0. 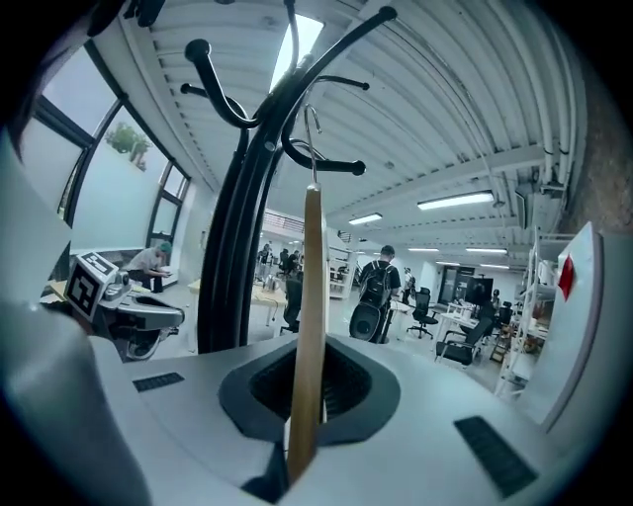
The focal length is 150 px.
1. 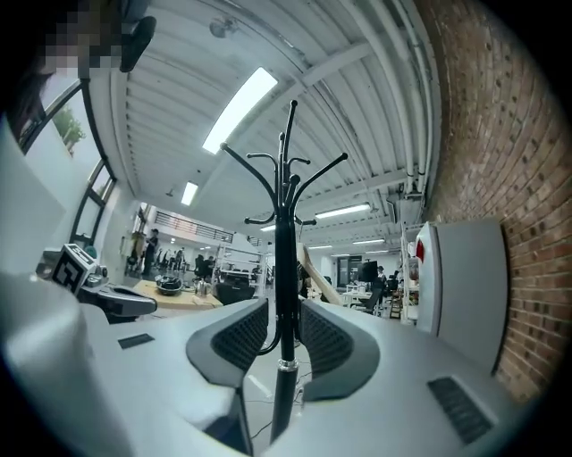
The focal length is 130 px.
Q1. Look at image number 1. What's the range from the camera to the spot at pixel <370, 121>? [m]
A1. 1.23

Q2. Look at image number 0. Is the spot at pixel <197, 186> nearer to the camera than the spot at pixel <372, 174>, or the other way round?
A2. spot at pixel <372, 174>

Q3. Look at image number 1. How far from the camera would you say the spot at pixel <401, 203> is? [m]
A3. 2.25

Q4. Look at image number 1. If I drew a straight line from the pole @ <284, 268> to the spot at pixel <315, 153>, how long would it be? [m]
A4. 2.08

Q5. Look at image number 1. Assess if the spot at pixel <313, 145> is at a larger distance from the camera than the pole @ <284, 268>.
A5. yes

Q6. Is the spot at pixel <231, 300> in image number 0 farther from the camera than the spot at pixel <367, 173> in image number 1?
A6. no

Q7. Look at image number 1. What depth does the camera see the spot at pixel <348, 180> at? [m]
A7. 2.37

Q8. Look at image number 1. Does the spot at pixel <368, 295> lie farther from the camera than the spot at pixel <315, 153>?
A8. yes

